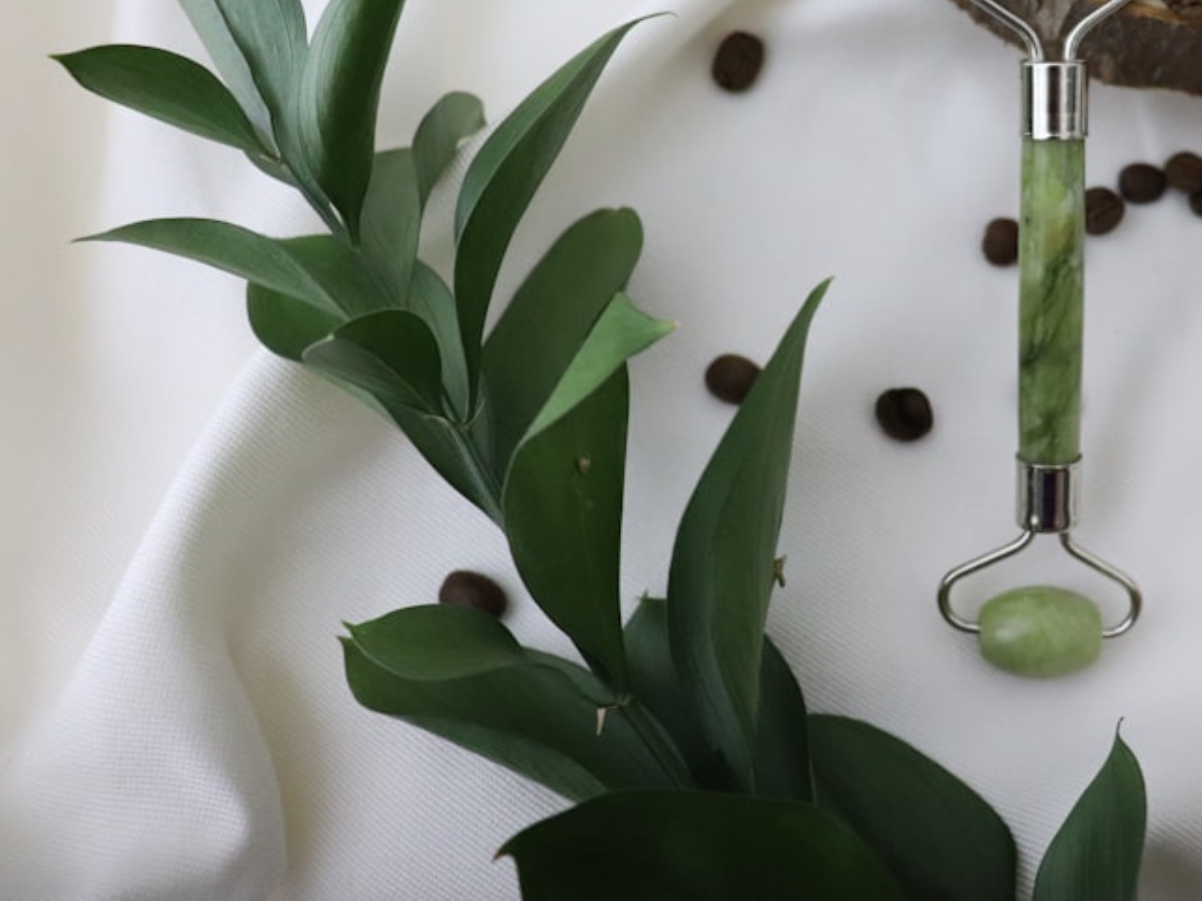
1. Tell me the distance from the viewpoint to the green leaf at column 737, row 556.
Around 37.6 centimeters
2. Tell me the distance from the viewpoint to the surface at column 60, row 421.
Around 45.7 centimeters
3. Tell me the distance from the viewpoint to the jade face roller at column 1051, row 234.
Around 42.0 centimeters
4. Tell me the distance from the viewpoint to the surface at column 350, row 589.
Around 44.6 centimeters
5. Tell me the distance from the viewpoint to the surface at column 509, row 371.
Around 42.9 centimeters
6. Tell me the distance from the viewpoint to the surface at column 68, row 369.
Around 46.0 centimeters
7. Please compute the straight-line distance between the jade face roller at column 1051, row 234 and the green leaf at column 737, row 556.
Around 8.2 centimeters
